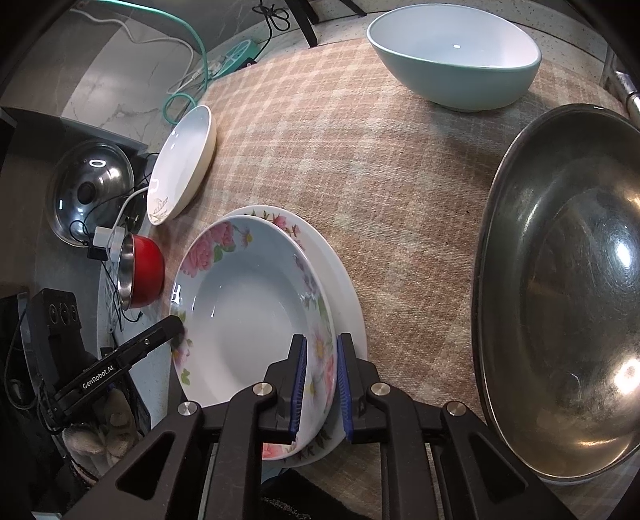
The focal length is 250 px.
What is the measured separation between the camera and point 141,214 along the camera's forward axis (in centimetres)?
45.7

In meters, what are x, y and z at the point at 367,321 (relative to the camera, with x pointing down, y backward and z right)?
(0.027, -0.148, 0.029)

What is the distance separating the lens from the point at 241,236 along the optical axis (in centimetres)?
16.4

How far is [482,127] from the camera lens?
0.11m

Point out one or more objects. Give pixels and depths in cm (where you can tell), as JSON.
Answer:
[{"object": "steel bowl", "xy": [560, 304]}, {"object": "pot lid", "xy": [87, 188]}, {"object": "teal bowl", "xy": [452, 52]}, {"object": "plain white plate", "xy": [183, 160], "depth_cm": 30.1}, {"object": "wider flowered plate", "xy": [348, 288], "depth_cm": 12.5}, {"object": "deep floral plate", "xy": [247, 320], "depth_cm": 18.3}]

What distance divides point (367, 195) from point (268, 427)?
141mm

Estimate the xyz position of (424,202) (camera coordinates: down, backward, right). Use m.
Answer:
(-0.044, -0.133, 0.062)

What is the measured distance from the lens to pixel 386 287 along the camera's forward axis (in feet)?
0.47

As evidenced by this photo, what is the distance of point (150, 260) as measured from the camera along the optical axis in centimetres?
26.8

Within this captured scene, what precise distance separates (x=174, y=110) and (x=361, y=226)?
0.61m

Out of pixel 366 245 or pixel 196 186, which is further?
pixel 196 186

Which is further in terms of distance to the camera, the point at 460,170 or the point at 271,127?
the point at 271,127

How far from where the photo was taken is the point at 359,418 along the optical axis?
0.07 meters

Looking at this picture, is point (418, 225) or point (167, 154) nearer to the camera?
point (418, 225)

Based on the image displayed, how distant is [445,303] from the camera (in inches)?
4.93

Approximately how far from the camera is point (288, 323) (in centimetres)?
16.2

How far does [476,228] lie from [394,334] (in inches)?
3.09

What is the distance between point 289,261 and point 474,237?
4.26 inches
